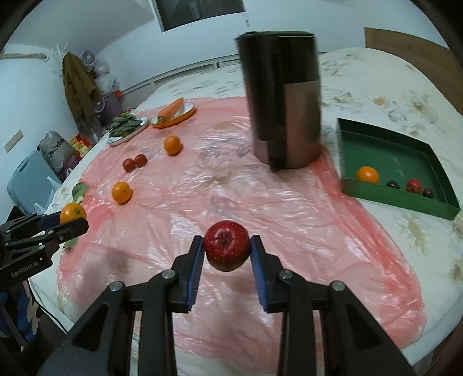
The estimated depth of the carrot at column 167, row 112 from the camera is 53.5cm.
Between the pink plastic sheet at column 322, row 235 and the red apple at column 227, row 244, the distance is 13.5cm.
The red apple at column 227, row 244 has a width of 2.8cm.
